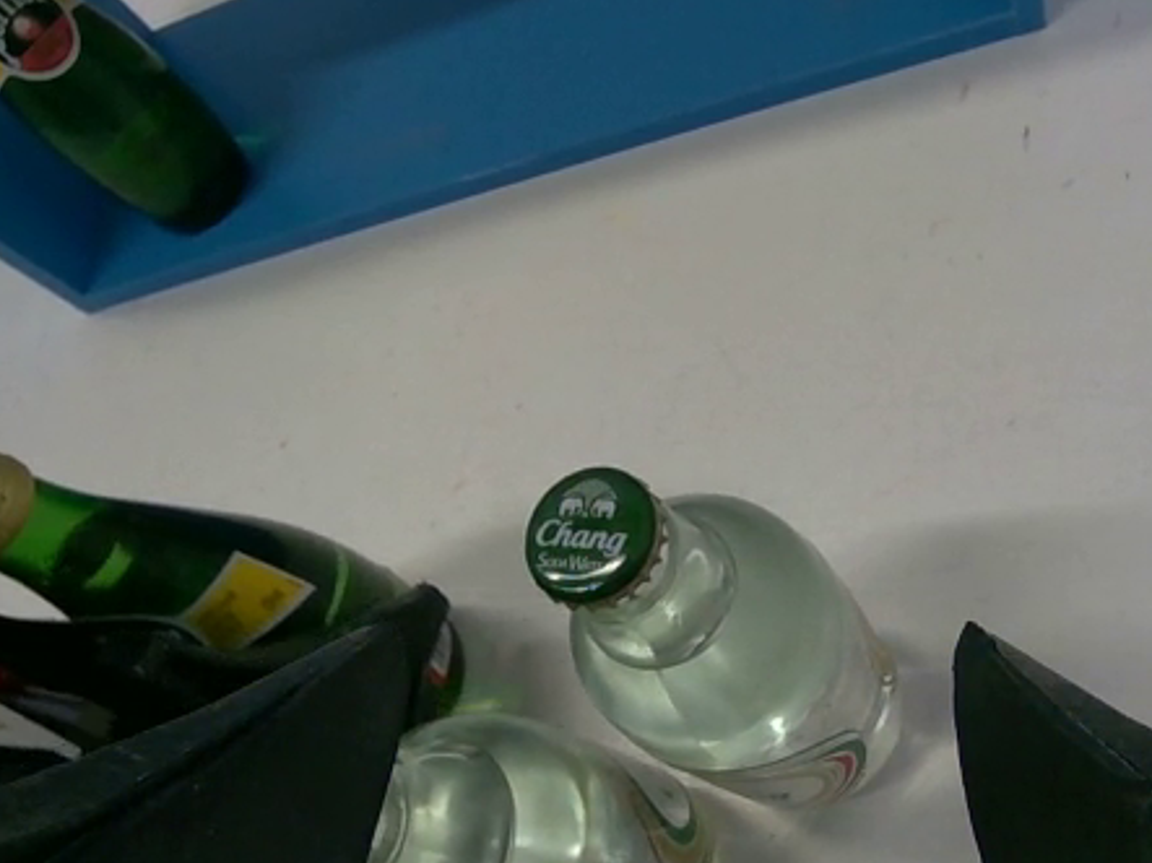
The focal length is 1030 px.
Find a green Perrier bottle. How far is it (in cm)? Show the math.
Pixel: (102, 97)
Opposite edges: (6, 103), (93, 10)
Apparent size = sqrt((93 - 6)^2 + (103 - 10)^2) = 127 px
Real size: about 5.6 cm
Depth = focal length * real size / apparent size = 1030 * 5.6 / 127 = 45.4 cm
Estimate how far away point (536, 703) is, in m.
0.371
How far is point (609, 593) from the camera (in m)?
0.185
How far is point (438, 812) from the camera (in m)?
0.209
